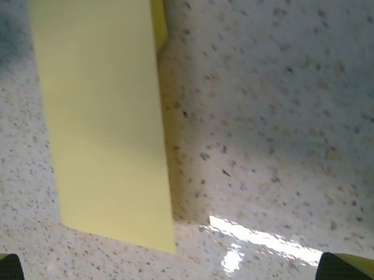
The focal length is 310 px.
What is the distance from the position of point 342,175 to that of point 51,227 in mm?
179

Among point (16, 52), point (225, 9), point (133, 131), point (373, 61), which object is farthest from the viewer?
point (16, 52)

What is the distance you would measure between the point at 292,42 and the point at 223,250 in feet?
0.301

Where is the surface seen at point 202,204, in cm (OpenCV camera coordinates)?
(0.7, 3.0, 14.2)

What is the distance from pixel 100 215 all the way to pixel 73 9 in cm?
11.1

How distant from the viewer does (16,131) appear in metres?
0.208

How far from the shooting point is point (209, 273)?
14.5 cm

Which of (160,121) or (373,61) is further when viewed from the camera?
(160,121)

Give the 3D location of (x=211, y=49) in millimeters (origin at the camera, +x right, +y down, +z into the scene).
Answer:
(10, -37, 132)

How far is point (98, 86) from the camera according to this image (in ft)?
0.512

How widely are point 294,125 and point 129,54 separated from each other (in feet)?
0.259

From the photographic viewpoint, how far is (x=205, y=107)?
5.36 inches

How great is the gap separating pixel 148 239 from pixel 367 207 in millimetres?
95

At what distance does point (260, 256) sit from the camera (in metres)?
0.132

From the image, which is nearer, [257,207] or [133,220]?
[257,207]

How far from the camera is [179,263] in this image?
15.3 cm

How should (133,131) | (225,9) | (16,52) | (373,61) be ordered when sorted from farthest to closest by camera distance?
(16,52) → (133,131) → (225,9) → (373,61)

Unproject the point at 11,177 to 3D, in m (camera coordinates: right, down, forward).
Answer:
(-0.130, 0.028, 0.219)

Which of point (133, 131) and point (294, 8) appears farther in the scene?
point (133, 131)

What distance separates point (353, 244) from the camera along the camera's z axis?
0.114 m

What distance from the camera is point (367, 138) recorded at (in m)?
0.108

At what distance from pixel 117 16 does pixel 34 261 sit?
18.4 cm

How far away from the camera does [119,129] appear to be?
15.1 centimetres
